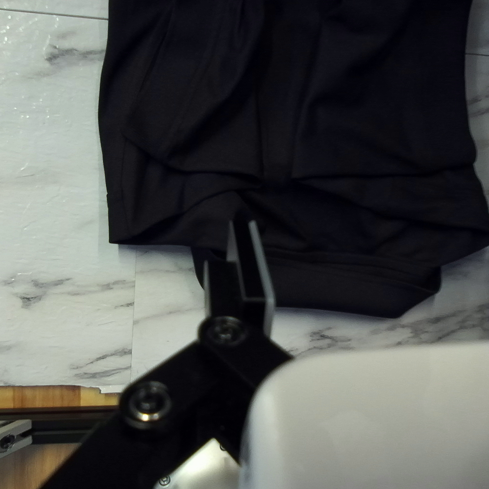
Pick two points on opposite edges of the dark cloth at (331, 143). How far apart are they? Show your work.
True size ≈ 27.8 cm
Edges: (101, 143), (473, 143)
Size in the image = 473 - 101 = 372 px
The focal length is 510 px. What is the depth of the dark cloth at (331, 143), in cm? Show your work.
Distance from the camera = focal length × true size / size in the image = 510 × 27.8 / 372 = 38.1 cm
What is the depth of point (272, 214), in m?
0.376
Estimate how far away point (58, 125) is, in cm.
36.3
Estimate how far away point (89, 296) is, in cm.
38.3
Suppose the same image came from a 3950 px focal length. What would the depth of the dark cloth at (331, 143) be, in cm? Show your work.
Distance from the camera = focal length × true size / size in the image = 3950 × 27.8 / 372 = 295.2 cm
